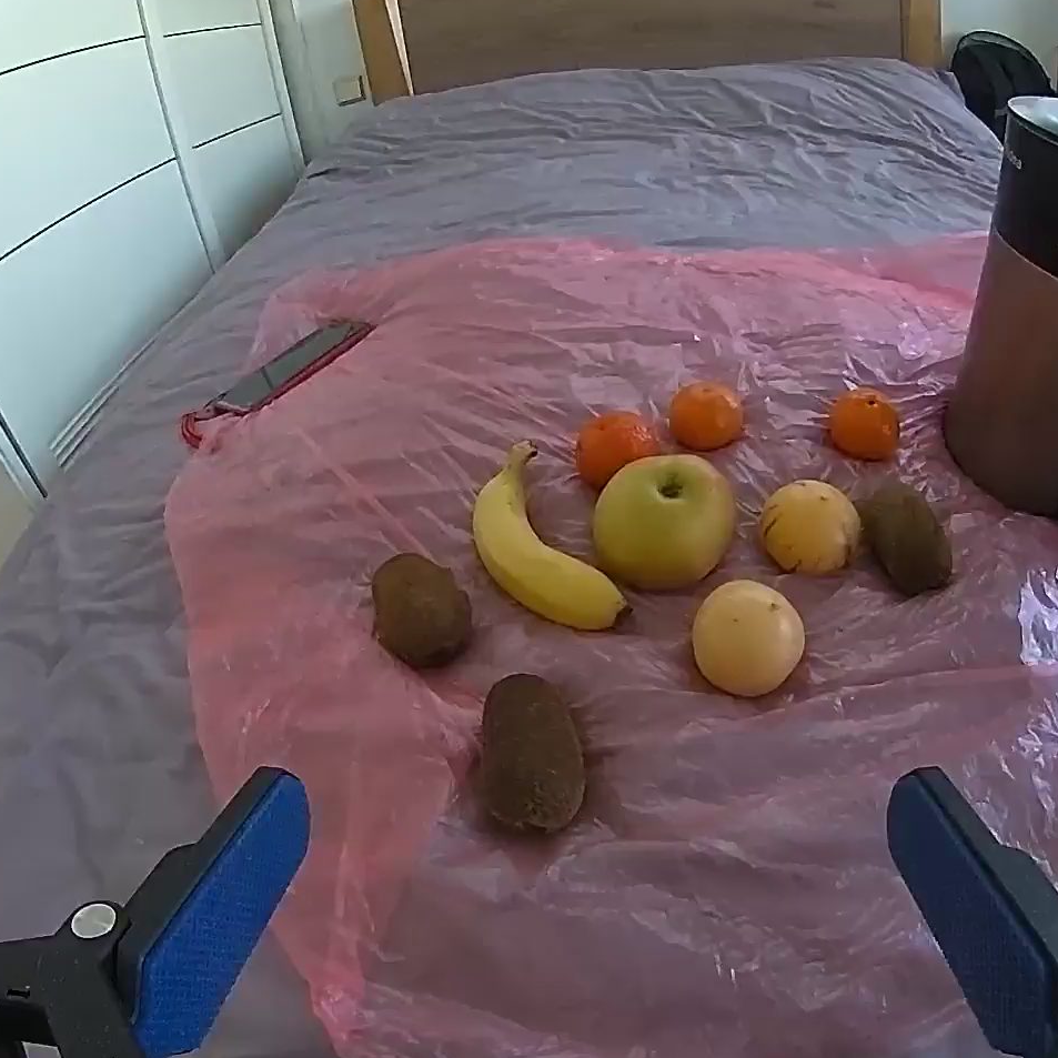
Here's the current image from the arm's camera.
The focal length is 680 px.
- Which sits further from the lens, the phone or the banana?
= phone
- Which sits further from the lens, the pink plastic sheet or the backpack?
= backpack
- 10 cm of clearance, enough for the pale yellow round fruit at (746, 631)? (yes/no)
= yes
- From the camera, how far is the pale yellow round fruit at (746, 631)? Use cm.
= 28.2
